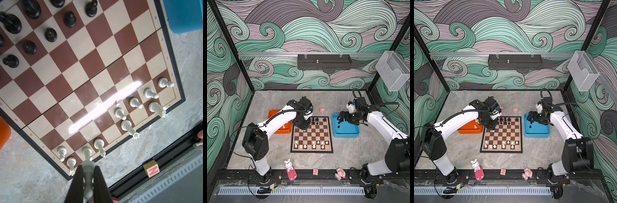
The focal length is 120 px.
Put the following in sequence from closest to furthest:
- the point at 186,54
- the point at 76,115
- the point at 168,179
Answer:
1. the point at 76,115
2. the point at 186,54
3. the point at 168,179

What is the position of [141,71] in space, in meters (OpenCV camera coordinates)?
(0.065, -0.048, 0.208)

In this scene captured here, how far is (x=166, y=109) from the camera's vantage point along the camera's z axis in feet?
0.821

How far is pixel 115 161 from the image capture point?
274 millimetres

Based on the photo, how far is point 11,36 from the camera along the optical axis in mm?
138

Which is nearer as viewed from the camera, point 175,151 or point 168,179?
point 175,151

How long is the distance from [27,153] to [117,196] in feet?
0.834

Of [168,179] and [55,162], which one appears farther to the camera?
[168,179]

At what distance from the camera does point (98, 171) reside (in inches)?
3.35

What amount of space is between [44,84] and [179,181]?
43.0cm

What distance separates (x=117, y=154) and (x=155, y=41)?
21.9 cm

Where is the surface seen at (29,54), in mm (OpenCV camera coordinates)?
(-100, -60, 149)

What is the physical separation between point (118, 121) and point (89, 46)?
0.438 feet

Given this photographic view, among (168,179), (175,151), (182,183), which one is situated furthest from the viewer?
(182,183)

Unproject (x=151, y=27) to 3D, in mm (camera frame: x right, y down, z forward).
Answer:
(74, -106, 191)

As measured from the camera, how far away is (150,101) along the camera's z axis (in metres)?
0.232

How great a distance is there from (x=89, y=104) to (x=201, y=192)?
0.475 m

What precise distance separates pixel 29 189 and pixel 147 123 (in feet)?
0.921

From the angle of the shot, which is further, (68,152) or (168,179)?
(168,179)

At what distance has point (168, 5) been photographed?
198 mm

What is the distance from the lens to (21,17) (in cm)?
13.6

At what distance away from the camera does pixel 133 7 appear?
0.175 meters

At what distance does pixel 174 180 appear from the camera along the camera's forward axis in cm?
34.8
